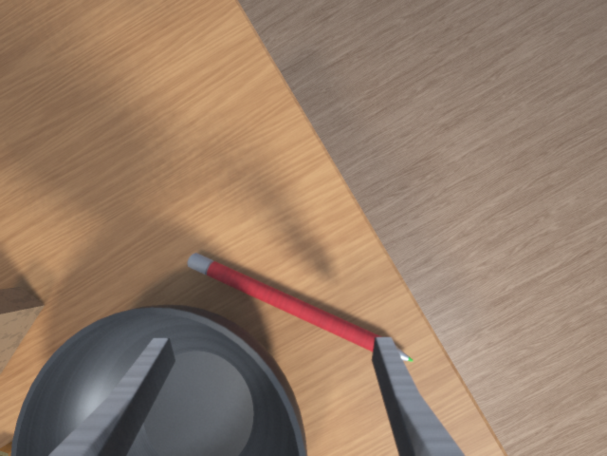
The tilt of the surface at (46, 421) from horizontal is 76°.
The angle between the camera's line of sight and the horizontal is 83°.
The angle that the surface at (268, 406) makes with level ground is 32°.
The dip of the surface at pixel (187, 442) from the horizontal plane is 0°.
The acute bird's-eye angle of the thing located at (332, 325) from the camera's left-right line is 23°.
